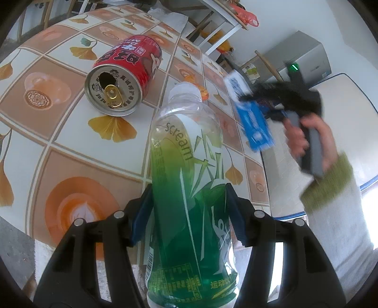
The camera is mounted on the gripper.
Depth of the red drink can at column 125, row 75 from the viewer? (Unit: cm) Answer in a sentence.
Relative to the camera, the red drink can at column 125, row 75 sits at a depth of 9.6 cm.
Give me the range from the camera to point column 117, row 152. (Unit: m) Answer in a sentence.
In camera coordinates, point column 117, row 152 has a depth of 0.125 m.
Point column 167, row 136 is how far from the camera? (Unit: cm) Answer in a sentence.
The z-distance from the camera to point column 167, row 136 is 10.5 cm.
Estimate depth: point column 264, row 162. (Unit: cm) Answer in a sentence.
The estimated depth of point column 264, row 162 from the camera is 160.1 cm.
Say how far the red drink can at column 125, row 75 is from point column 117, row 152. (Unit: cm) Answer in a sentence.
The estimated distance from point column 117, row 152 to the red drink can at column 125, row 75 is 7.0 cm.
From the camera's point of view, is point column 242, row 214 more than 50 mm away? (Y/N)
Y
